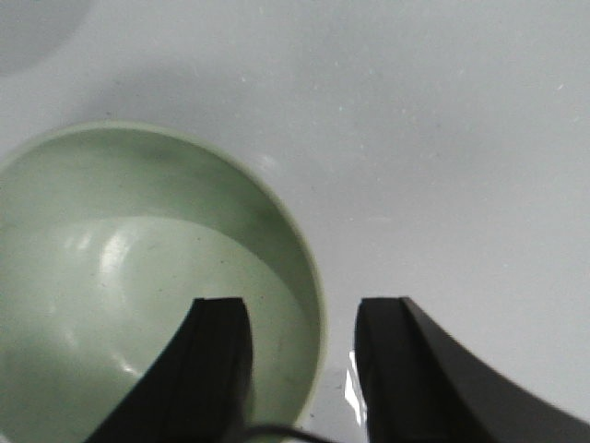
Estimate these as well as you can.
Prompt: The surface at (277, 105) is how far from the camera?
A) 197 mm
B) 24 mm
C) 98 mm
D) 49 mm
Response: A

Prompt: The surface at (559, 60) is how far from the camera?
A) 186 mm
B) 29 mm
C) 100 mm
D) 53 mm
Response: A

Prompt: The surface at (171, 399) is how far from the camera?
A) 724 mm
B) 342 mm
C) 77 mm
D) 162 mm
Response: C

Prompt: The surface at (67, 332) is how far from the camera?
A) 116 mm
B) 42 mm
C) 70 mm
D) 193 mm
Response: D

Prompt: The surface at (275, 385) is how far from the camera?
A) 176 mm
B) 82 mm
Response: A

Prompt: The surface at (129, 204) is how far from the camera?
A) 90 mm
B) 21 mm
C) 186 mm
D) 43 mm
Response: C

